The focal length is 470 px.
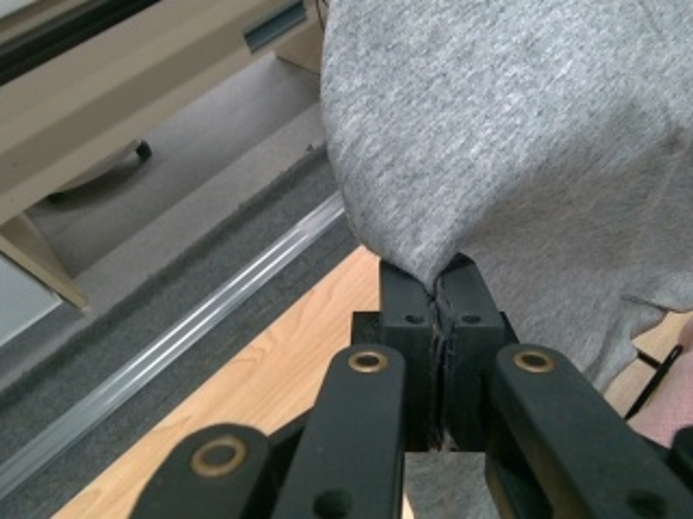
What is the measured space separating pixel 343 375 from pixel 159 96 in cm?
131.2

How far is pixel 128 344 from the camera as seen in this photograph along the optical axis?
123.5cm

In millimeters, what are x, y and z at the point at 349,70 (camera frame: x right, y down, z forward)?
(1, -39, 95)

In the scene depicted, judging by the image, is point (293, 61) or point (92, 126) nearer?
point (92, 126)

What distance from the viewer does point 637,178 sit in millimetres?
138

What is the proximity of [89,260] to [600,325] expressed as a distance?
1.552m

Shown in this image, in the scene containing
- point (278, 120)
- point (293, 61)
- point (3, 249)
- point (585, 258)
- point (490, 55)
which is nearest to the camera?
point (490, 55)

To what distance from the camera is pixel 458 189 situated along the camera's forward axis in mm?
93

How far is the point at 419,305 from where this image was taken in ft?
0.288

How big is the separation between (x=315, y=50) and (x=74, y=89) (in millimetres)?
887

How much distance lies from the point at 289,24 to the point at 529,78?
1.425 m

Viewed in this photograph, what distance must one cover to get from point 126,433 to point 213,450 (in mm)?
1225

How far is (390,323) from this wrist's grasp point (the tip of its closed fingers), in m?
0.032

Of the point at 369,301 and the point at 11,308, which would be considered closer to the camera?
the point at 369,301

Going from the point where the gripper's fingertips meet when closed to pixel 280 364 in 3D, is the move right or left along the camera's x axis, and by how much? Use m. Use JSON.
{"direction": "left", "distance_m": 0.074}

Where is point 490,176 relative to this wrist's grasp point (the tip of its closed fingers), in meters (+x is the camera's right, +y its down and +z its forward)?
(0.012, -0.024, -0.021)

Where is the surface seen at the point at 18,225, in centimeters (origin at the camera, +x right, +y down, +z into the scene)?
(-93.6, -9.6, 139.6)

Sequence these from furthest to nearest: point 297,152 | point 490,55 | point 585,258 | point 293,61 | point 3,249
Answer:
1. point 293,61
2. point 297,152
3. point 3,249
4. point 585,258
5. point 490,55

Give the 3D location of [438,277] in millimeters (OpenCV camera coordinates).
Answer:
(19, 4, 98)

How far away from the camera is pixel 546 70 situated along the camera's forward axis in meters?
0.092

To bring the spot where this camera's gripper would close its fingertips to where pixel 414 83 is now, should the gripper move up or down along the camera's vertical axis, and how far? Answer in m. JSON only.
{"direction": "up", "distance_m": 0.043}

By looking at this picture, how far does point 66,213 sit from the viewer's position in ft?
5.336

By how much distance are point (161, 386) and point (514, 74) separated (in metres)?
1.227

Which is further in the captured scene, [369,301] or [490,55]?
[369,301]

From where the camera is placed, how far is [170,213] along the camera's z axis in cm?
150.8

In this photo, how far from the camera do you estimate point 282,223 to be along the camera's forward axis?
136.8cm

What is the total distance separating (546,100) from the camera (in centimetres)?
9.2
